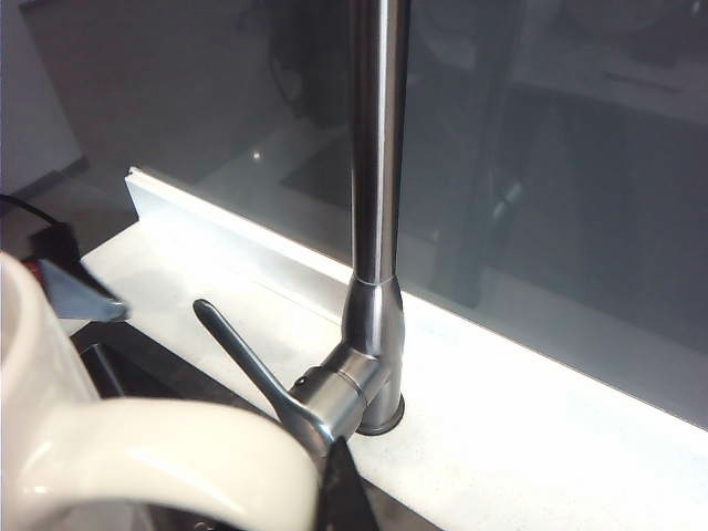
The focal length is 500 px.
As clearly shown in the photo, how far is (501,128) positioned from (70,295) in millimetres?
269

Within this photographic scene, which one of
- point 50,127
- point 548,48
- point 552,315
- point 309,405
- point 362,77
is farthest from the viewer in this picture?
point 50,127

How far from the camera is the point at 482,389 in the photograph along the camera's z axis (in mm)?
382

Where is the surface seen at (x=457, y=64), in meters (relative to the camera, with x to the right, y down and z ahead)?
(0.050, -0.102, 0.259)

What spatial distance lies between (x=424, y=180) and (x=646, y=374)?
17.8 cm

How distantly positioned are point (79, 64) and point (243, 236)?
225 millimetres

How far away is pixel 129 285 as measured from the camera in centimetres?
47.6

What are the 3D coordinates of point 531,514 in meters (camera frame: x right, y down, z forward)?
(0.109, 0.161, 0.324)

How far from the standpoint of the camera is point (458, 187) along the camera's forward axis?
304 mm

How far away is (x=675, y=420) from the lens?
1.006 feet

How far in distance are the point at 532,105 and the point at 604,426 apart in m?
0.213

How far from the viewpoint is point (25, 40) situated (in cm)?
49.5

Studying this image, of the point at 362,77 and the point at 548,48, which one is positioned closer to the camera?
the point at 362,77

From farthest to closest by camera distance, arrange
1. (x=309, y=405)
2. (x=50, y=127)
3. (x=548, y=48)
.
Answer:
(x=50, y=127), (x=309, y=405), (x=548, y=48)

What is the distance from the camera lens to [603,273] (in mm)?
282

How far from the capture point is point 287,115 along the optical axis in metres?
0.352

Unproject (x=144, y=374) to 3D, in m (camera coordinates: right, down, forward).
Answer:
(-0.171, 0.088, 0.400)

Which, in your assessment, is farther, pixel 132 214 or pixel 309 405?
pixel 132 214

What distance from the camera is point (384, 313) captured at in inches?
11.48

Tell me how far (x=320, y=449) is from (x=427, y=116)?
0.196 m

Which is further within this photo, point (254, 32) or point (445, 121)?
point (254, 32)

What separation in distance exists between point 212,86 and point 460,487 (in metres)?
0.336

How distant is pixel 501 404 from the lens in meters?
0.379
